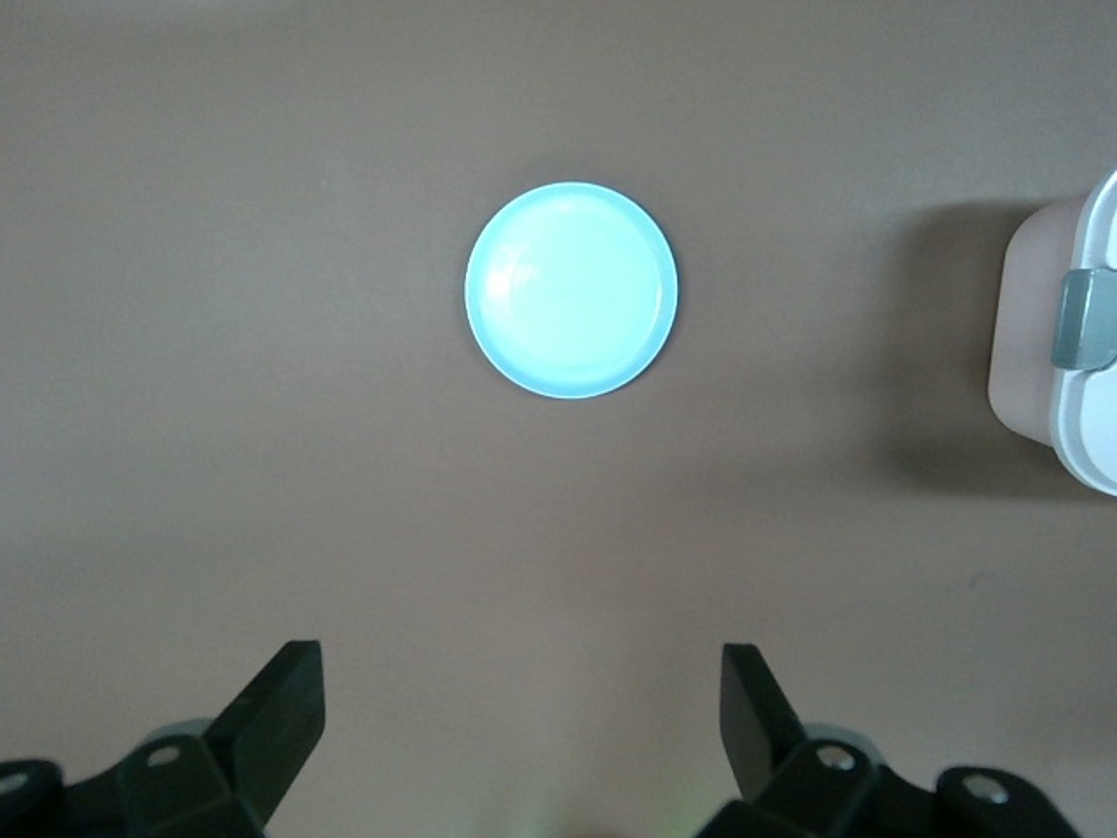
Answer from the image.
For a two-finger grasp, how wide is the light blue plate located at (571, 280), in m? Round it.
about 0.18 m
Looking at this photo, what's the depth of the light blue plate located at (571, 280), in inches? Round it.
about 23 in
